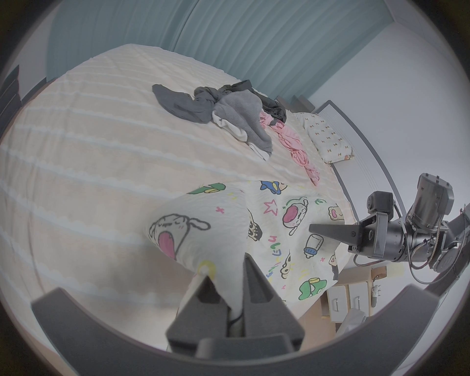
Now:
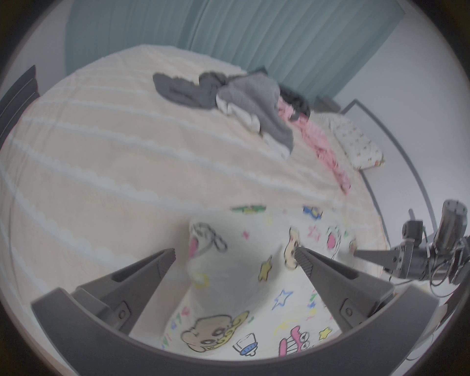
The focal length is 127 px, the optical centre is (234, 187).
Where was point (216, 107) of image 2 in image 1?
[212, 121]
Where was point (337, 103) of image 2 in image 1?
[312, 103]
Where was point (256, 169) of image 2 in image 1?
[246, 171]
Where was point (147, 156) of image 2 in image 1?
[172, 166]
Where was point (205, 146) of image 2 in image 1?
[210, 157]
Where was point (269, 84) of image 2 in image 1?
[254, 102]
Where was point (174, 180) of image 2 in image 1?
[195, 184]
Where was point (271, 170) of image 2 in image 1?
[256, 171]
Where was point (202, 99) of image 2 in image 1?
[202, 116]
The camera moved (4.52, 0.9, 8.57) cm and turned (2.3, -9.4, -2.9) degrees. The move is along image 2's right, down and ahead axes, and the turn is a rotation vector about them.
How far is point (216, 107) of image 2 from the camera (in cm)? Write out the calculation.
In image 1: (212, 121)
Lens distortion: too large to triangulate
Depth ≈ 27.7 cm
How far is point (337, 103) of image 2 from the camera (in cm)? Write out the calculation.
In image 1: (312, 103)
Lens distortion: too large to triangulate
Depth ≈ 111.1 cm
